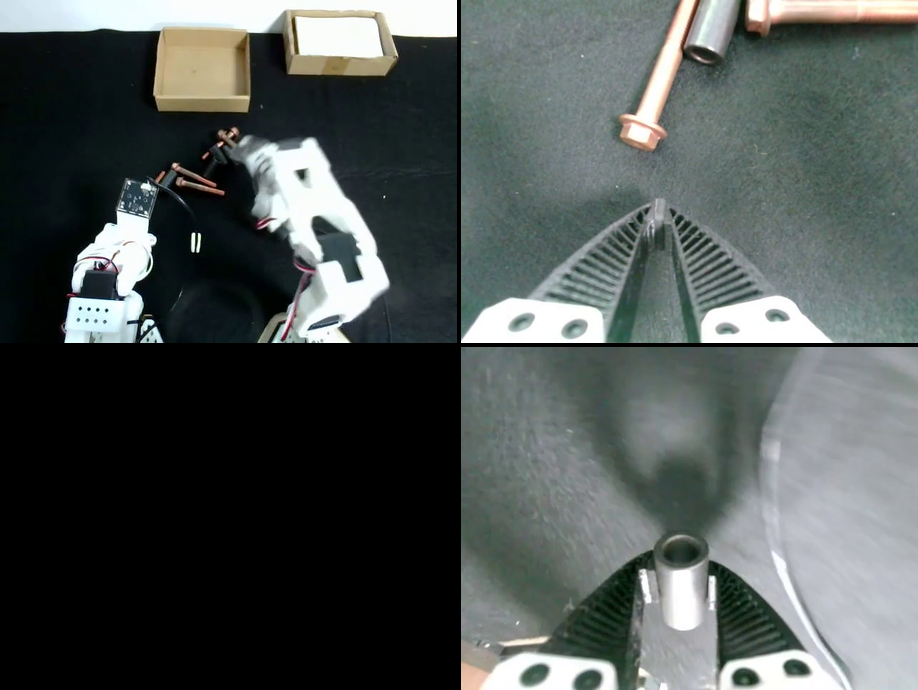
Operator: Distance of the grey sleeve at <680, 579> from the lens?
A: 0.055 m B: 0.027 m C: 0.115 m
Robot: C
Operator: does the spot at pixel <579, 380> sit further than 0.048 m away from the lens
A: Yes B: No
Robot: A
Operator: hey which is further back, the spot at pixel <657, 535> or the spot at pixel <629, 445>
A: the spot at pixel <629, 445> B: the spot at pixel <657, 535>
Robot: B
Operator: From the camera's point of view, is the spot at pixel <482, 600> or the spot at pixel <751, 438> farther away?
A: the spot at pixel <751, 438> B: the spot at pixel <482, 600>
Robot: B
